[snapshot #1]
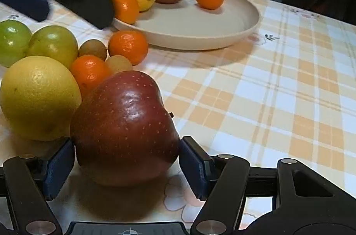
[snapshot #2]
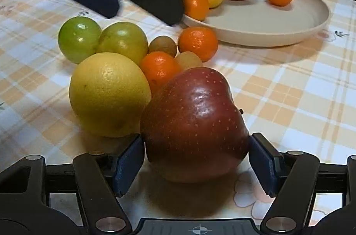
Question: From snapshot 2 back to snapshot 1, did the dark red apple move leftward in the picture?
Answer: Yes

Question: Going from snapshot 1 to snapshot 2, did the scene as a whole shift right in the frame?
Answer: Yes

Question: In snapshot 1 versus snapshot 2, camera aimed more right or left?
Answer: Right

